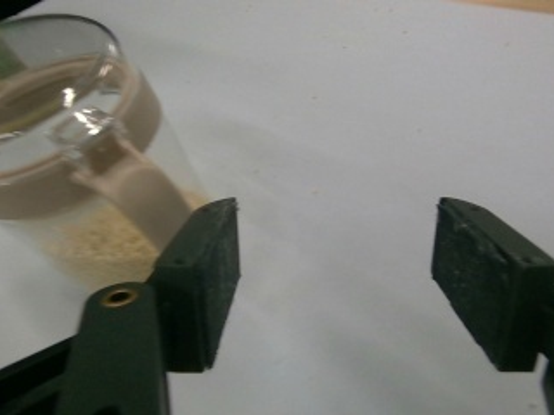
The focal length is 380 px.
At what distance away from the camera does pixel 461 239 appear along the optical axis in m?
0.087

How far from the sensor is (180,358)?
74 mm

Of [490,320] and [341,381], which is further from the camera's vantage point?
[341,381]

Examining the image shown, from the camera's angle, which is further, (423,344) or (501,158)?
(501,158)

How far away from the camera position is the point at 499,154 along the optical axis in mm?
193

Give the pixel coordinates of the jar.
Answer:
(52, 137)

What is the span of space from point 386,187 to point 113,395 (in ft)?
0.569

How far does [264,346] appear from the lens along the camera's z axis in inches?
6.41

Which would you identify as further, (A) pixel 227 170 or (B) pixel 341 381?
(A) pixel 227 170

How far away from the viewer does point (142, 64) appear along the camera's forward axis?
14.36 inches

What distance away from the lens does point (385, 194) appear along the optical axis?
0.197 m

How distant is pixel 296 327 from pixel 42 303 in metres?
0.142

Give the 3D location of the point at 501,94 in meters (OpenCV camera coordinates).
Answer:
(0.139, -0.070, 0.222)

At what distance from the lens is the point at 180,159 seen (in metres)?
0.260

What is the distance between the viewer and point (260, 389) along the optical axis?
152mm

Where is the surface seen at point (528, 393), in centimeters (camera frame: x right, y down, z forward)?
(8.9, 6.6, 12.5)

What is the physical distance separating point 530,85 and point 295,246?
0.583ft
